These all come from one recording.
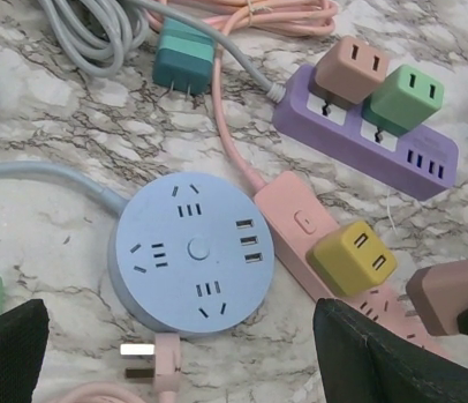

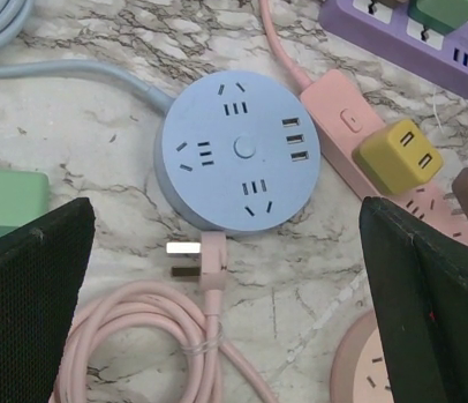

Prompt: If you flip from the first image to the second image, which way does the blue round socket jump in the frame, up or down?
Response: up

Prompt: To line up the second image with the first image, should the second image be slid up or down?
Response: down

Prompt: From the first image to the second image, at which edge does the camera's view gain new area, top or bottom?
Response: bottom

